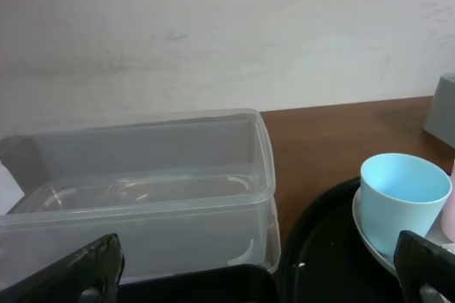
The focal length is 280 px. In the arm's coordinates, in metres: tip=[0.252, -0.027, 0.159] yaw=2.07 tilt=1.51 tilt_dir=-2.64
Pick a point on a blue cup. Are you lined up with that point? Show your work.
Blue cup: pixel (405, 184)
Spot straight below the gripper: below the picture
Offset right in the picture ≈ 0.152 m
Offset up in the picture ≈ 0.176 m
Picture right, in the arm's axes = (cos(yaw), sin(yaw)) = (cos(2.07), sin(2.07)) = (-0.479, 0.878)
Picture up, in the arm's axes = (-sin(yaw), cos(yaw)) = (-0.878, -0.479)
Move = offset right × picture right + offset up × picture up = 0.152 × (-0.479, 0.878) + 0.176 × (-0.878, -0.479) = (-0.227, 0.049) m
New position = tip + move = (0.252, -0.027) + (-0.227, 0.049) = (0.025, 0.022) m
Length of the move = √((-0.227)² + 0.049²) = 0.232 m
Lined up (within 0.02 m)? 0.232 ≥ 0.02, so no
